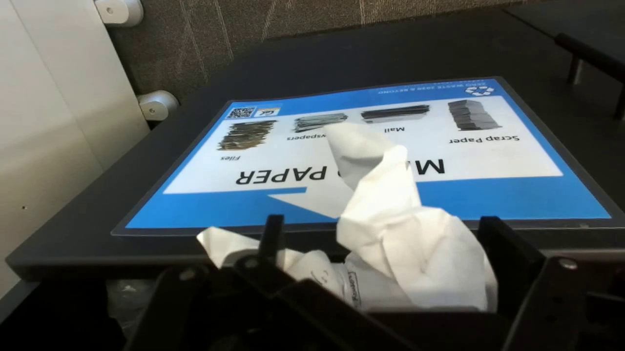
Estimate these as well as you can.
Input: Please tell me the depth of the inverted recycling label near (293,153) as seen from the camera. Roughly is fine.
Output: ~29 centimeters.
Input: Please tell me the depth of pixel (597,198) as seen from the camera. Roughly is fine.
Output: ~19 centimeters.
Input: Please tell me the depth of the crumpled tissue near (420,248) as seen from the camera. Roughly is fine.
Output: ~13 centimeters.
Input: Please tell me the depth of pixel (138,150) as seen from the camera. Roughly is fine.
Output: ~34 centimeters.
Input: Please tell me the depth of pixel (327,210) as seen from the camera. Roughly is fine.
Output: ~22 centimeters.
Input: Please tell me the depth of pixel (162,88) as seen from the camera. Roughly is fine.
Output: ~90 centimeters.
